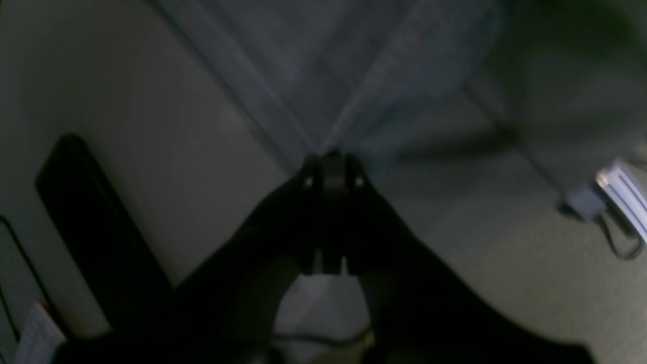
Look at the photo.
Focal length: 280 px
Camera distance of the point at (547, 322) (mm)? ~129mm
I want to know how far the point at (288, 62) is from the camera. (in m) ~0.166m
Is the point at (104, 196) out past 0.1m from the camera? yes
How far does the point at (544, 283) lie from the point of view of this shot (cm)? ~12.8cm
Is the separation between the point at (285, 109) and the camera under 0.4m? yes
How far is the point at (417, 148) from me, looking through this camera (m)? ~0.142m
